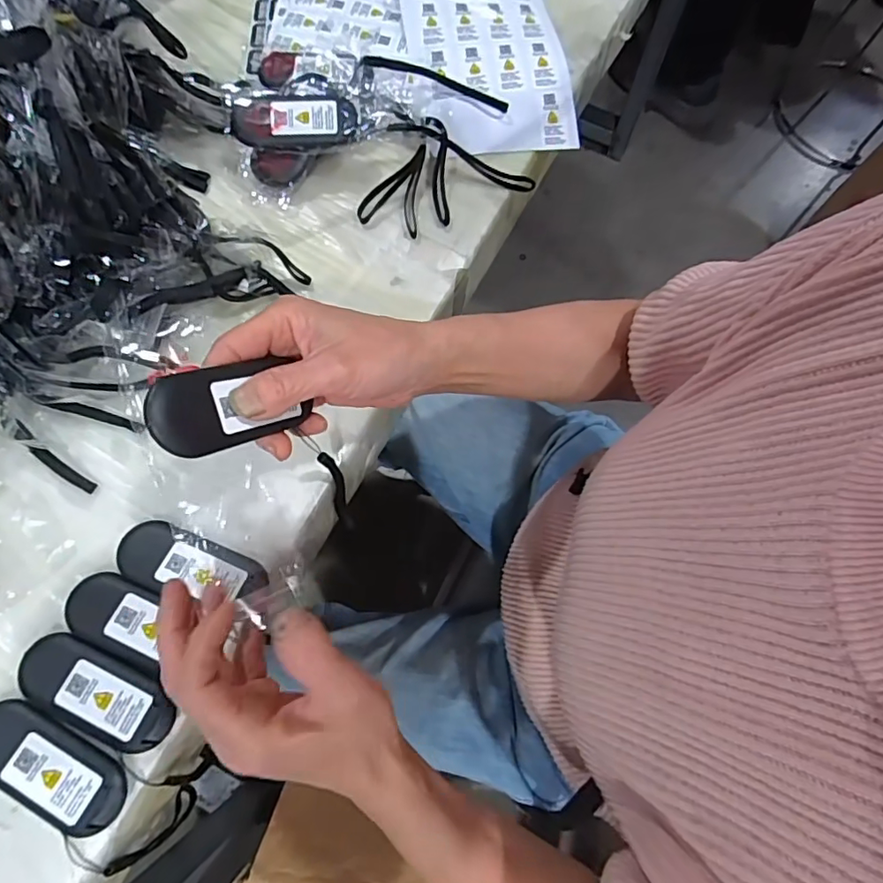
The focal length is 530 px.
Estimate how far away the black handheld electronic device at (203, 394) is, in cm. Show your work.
Edge pixels: (142, 406), (296, 360)
True size parallel to the image plane ≈ 7.9 cm
Apparent size = √((296 − 142)² + (406 − 360)²) = 161 px
Depth = focal length × true size / apparent size = 530 × 7.9 / 161 = 26.0 cm
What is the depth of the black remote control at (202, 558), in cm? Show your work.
Edge pixels: (126, 532), (260, 588)
True size parallel to the image plane ≈ 8.9 cm
Apparent size = √((260 − 126)² + (588 − 532)²) = 145 px
Depth = focal length × true size / apparent size = 530 × 8.9 / 145 = 32.5 cm
